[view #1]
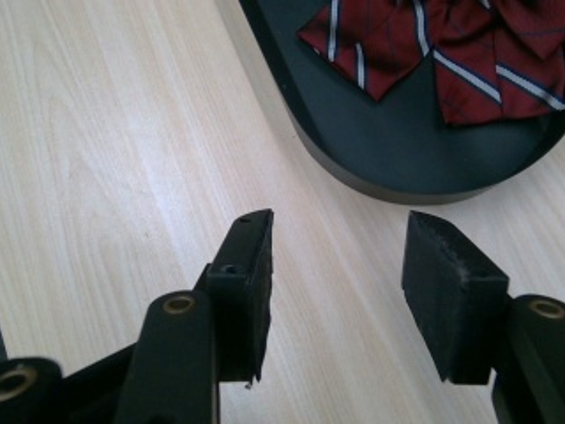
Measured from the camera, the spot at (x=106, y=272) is 21.8 centimeters away.
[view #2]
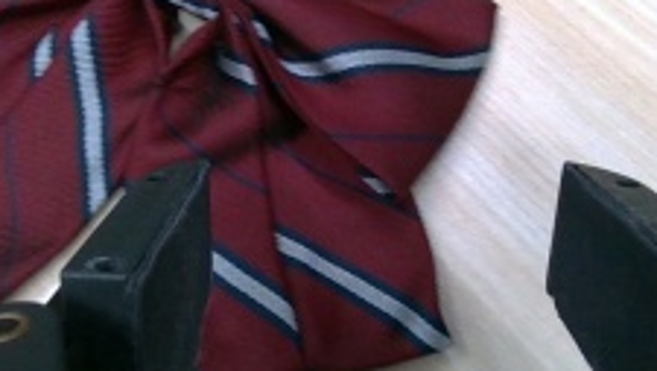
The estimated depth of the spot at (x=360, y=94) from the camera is 14.0 centimeters.
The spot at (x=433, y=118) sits 14.0 centimeters from the camera.
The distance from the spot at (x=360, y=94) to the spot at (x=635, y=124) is 6.2 centimeters.
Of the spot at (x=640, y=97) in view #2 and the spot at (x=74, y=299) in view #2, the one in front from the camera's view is the spot at (x=74, y=299) in view #2.
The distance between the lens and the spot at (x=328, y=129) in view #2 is 13.7 centimeters.
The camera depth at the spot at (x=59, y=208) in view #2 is 13.4 centimeters.
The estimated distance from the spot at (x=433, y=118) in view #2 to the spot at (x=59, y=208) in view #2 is 8.3 centimeters.
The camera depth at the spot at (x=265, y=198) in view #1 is 21.4 centimeters.
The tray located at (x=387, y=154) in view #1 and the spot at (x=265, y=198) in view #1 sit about 7.1 centimeters from each other.
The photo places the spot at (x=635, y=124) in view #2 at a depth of 14.3 centimeters.
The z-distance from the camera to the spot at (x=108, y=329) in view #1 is 21.2 centimeters.
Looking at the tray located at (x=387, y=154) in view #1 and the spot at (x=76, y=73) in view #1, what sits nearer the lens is the tray located at (x=387, y=154) in view #1.
